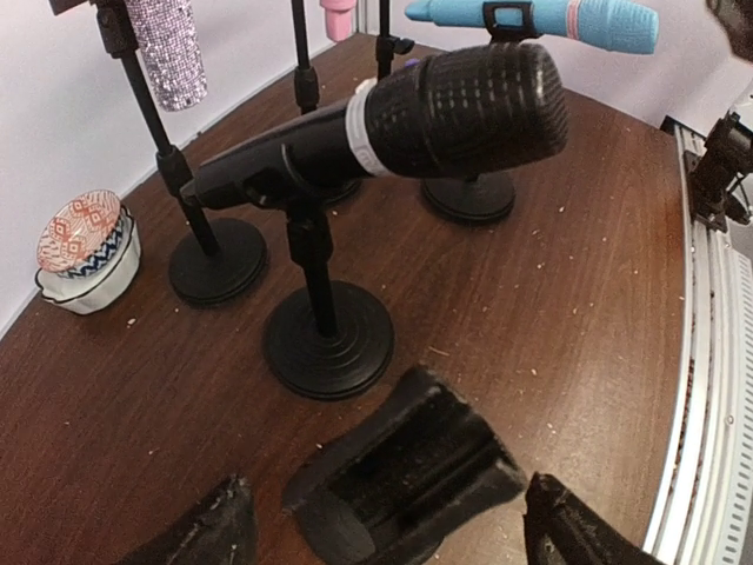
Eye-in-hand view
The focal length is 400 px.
Q1. Which of the two gets the smaller horizontal pixel coordinate, the black microphone located at (474,111) or the blue microphone located at (624,26)?
A1. The black microphone.

Q2. Starting your eye at the black microphone located at (474,111) in the image and moving it to the blue microphone located at (624,26), does your gaze move right or left?
A2. Right.

